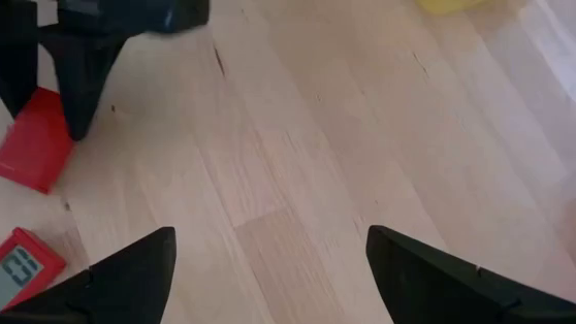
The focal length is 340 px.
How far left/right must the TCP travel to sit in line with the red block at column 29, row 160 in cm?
13.7 to the left
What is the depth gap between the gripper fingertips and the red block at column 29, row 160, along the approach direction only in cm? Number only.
9.3
